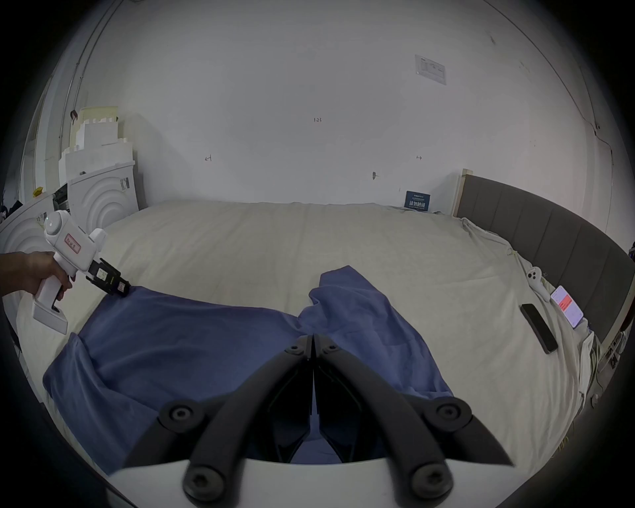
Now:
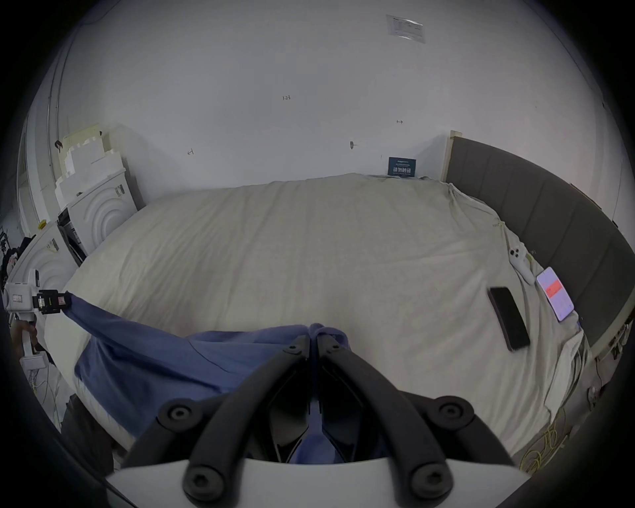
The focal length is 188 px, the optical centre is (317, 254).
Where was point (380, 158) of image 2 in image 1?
[398, 191]
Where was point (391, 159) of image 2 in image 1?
[408, 193]
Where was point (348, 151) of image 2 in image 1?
[369, 181]
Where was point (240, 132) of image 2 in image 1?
[265, 146]
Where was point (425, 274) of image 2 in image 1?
[474, 294]
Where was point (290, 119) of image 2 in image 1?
[318, 142]
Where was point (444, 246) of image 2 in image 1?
[478, 270]
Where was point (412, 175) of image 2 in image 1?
[426, 209]
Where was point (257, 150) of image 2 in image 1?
[280, 167]
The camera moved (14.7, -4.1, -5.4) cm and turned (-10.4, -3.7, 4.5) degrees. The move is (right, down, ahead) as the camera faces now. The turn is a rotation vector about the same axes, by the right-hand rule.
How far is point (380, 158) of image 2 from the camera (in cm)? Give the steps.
In image 1: (398, 191)
Lens distortion: too large to triangulate
Depth ≈ 94.0 cm
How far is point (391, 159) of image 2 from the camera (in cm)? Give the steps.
In image 1: (408, 193)
Lens distortion: too large to triangulate
Depth ≈ 93.7 cm
